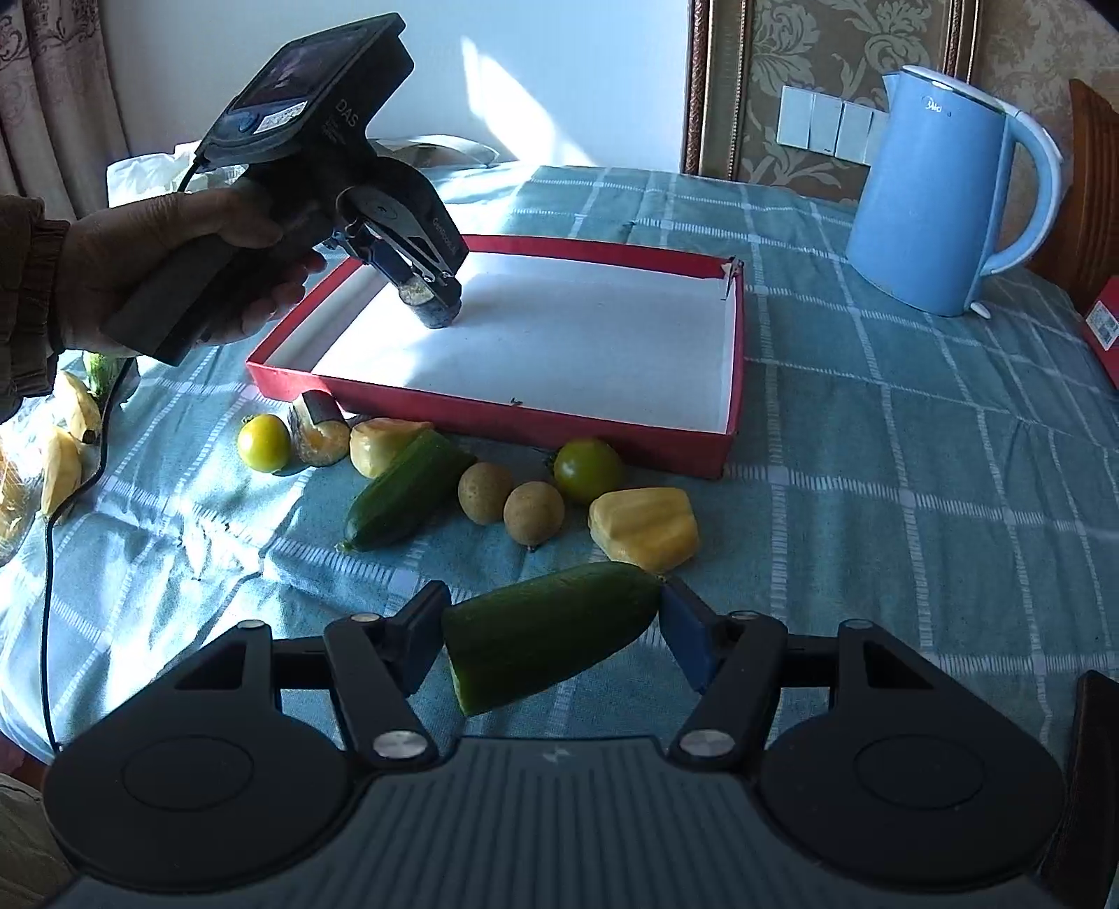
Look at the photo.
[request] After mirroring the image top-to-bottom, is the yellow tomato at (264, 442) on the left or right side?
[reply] left
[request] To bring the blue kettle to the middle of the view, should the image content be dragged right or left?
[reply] left
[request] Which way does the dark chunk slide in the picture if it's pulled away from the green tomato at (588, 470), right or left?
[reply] left
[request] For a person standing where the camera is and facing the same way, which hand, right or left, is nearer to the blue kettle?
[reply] right
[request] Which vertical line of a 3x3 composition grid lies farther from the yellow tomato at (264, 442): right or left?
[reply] right
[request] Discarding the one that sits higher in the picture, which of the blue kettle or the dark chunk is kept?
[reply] the dark chunk
